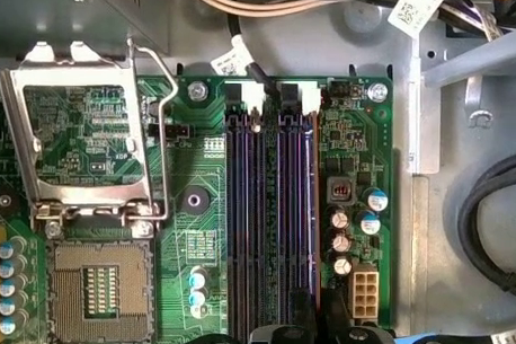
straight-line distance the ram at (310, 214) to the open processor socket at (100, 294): 4 inches
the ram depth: 7 inches
